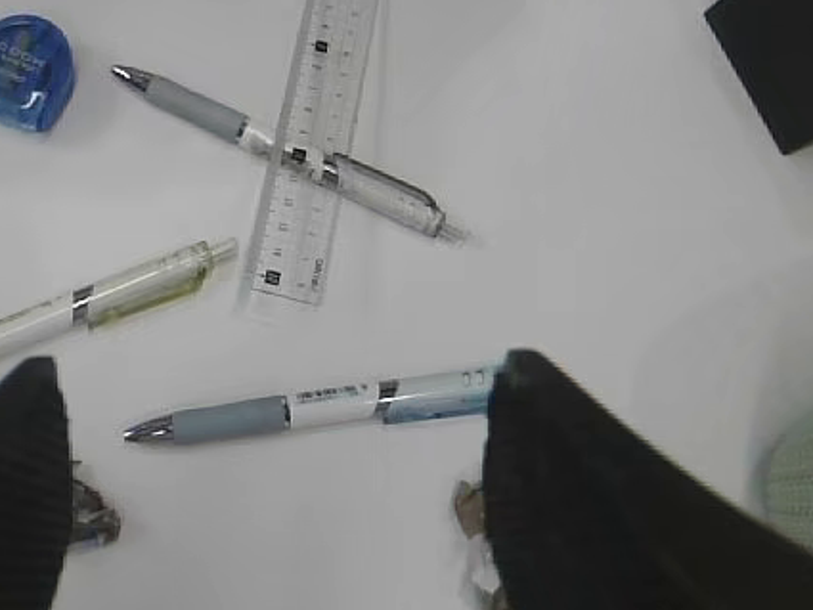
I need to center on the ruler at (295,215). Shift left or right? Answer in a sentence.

With respect to the fingers, the ruler at (295,215) is located on the right.

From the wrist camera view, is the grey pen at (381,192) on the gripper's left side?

Nope.

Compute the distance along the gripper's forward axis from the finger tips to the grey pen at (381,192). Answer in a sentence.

Along where the gripper points, the separation between its tips and the grey pen at (381,192) is 0.220 m.

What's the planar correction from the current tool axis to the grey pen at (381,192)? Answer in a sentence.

To line the gripper up with the grey pen at (381,192) in its own frame, it should move 0.044 m right and 0.076 m down.

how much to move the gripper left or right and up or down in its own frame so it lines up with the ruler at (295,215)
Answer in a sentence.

The alignment correction needed for the ruler at (295,215) in the gripper's own frame is 0.011 m right and 0.083 m down.

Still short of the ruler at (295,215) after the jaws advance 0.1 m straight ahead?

Yep.

